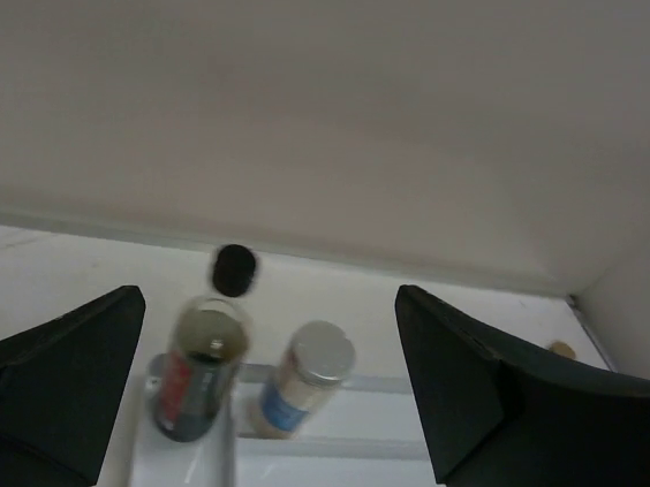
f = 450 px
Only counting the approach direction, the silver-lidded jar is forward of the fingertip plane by 0.07 m.
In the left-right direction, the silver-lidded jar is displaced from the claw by 0.02 m right.
